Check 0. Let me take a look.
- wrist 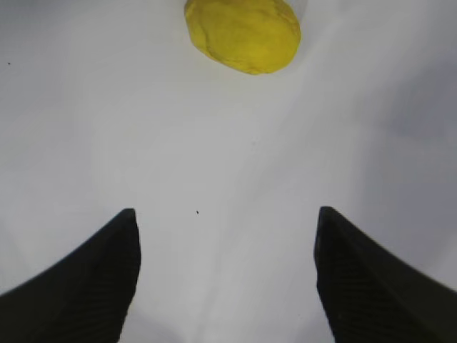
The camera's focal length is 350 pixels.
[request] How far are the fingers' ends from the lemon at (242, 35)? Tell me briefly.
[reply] About 11.3 cm.
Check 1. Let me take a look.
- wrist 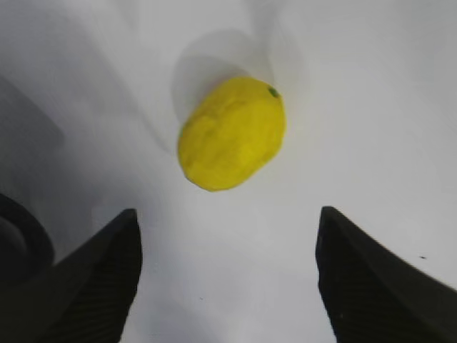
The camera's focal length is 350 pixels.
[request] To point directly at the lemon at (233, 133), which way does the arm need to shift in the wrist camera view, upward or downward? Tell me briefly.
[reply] Up, as the camera sees it.
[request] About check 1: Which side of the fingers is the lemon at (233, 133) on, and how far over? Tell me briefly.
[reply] That's 0.4 cm to the right.
